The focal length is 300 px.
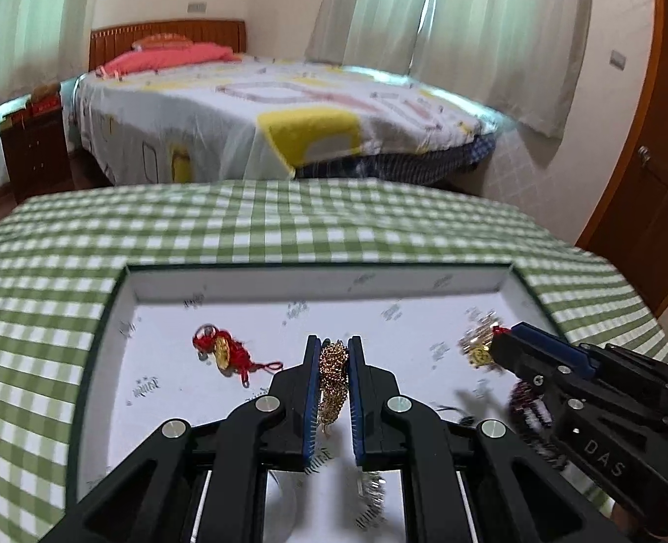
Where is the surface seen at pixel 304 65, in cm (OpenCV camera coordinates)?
(-17.5, -120.3, 147.2)

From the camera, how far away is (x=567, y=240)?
1.303m

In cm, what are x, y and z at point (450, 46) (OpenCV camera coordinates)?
(60.6, -116.5, 116.6)

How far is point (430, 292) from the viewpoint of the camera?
9.76 inches

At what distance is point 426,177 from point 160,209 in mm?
844

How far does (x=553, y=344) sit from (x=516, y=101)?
1556 millimetres

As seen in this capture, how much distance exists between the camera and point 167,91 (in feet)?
1.608

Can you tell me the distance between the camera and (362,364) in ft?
0.321

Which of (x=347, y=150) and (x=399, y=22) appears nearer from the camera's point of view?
(x=347, y=150)

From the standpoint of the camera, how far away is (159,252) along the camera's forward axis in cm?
23.9

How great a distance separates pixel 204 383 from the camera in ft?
0.524

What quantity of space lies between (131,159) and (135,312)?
0.749 metres

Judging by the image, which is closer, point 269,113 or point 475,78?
point 269,113

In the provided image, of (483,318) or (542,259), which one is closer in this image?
(483,318)

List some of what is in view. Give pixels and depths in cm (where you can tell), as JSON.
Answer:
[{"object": "red-cord gold coin charm", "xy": [224, 355]}, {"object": "shallow white tray", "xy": [285, 283], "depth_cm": 21.1}, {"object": "patterned quilt", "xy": [261, 106], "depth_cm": 42.9}, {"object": "bunched gold chain", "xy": [331, 376]}, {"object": "green-and-white checked bench", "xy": [261, 219], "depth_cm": 29.2}]

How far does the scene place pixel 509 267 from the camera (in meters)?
0.255

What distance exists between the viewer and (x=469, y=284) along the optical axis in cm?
25.4

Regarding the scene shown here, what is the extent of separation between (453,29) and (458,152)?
2.614ft
